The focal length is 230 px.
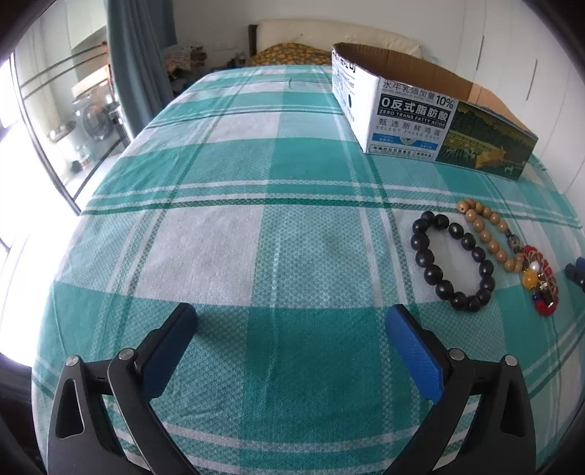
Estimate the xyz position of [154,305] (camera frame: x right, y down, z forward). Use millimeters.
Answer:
(-81, 38, 113)

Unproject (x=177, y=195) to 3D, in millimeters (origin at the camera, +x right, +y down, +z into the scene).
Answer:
(-94, -38, 168)

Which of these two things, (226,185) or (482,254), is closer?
(482,254)

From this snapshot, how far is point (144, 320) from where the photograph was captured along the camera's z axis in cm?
10.6

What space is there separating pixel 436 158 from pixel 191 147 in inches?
10.60

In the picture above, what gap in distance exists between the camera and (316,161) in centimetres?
19.2

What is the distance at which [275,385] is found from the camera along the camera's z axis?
91 mm

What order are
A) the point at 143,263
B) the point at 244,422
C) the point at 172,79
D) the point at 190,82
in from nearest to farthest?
1. the point at 244,422
2. the point at 143,263
3. the point at 172,79
4. the point at 190,82

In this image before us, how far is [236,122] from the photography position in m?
0.244

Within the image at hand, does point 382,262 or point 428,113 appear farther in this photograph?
point 428,113

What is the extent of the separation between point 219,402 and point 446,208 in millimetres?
213

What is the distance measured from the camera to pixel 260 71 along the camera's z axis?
1.470ft

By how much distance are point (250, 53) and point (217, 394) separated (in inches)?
98.12

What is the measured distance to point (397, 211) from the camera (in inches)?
6.15

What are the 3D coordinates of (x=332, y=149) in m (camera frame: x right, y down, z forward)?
(0.040, -0.090, 0.204)

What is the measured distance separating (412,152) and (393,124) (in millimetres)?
41

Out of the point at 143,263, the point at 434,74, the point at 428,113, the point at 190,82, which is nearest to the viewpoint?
the point at 143,263

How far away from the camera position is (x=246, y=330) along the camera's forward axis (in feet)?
0.352

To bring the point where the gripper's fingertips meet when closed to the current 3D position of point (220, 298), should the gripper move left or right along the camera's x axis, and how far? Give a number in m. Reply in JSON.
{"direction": "left", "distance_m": 0.038}

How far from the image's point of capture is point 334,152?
20.1 centimetres

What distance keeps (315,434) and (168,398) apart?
0.245ft

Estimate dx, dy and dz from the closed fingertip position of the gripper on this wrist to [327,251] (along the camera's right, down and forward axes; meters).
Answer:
(0.023, -0.029, 0.005)

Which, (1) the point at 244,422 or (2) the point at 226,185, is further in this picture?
(2) the point at 226,185

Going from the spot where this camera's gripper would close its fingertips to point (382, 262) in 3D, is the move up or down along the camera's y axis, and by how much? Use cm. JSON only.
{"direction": "up", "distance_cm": 2.2}

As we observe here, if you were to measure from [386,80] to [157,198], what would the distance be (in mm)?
217

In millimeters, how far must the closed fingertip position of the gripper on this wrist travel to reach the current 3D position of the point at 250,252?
38

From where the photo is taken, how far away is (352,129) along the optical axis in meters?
0.221
